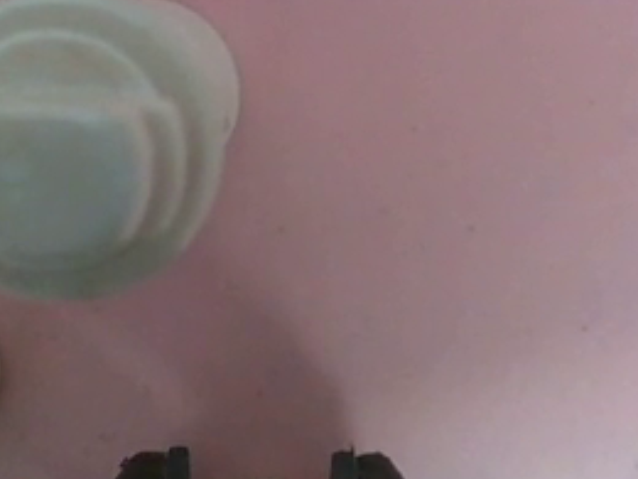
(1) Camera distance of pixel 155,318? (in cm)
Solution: 9.7cm
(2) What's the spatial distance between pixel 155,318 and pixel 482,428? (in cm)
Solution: 3.5cm
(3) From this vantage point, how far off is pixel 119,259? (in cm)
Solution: 4.5cm
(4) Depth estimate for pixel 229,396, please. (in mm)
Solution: 99mm
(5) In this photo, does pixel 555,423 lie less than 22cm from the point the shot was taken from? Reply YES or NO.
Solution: YES
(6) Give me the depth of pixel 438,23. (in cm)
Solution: 9.2cm
